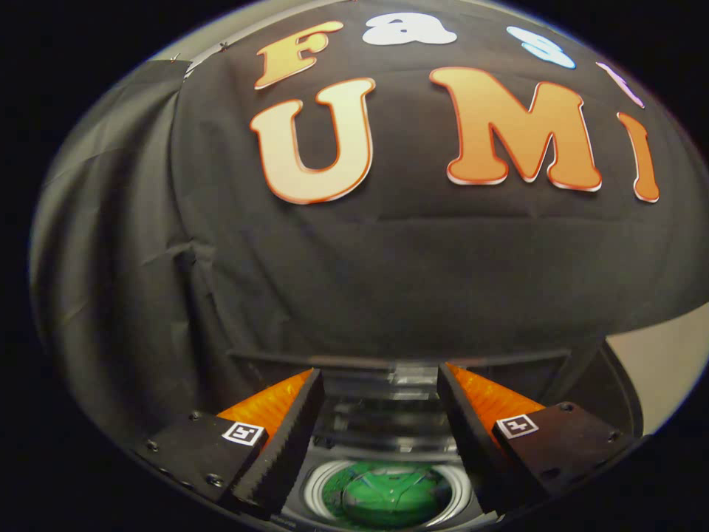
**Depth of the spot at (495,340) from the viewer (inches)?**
20.3 in

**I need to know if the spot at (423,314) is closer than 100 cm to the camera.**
Yes

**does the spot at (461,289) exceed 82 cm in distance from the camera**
No

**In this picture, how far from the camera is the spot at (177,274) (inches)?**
21.8 in

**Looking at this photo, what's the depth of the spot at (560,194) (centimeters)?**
33.8 cm

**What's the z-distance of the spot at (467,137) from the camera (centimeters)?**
36.3 cm

